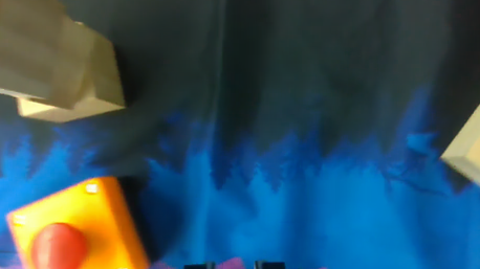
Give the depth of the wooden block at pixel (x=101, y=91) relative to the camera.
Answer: 14 inches
